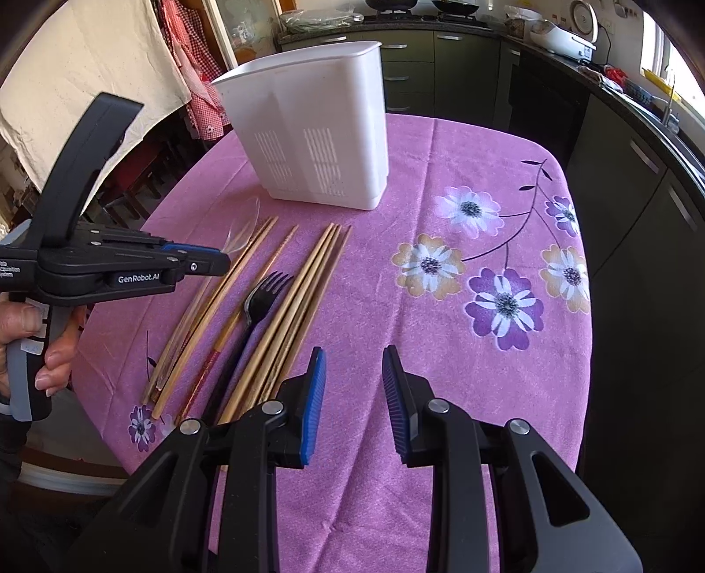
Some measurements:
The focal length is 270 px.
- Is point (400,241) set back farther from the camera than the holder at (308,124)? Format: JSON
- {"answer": true}
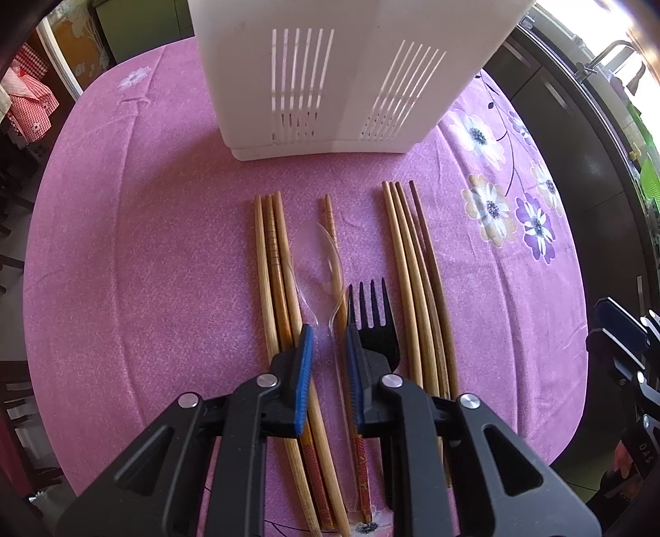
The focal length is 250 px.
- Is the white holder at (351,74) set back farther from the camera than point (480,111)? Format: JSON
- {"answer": false}
